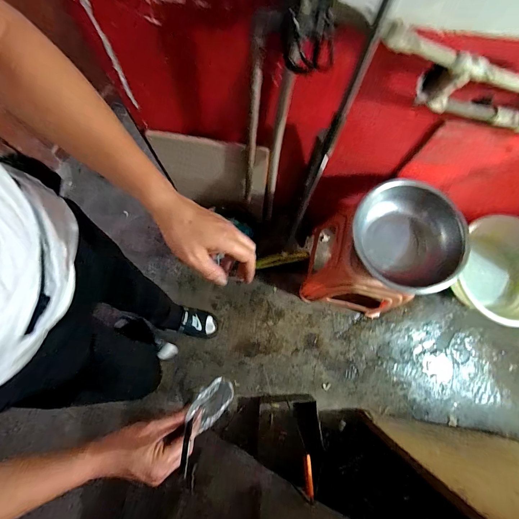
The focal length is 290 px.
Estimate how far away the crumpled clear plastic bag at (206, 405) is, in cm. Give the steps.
Edges: (223, 377), (185, 423)
True size ≈ 9.7 cm
Apparent size = √((223 - 185)² + (423 - 377)²) = 60 px
Depth = focal length × true size / apparent size = 290 × 9.7 / 60 = 46.9 cm
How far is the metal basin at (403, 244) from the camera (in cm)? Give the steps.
Edges: (351, 237), (468, 237)
True size ≈ 35.4 cm
Apparent size = 468 - 351 = 117 px
Depth = focal length × true size / apparent size = 290 × 35.4 / 117 = 87.7 cm
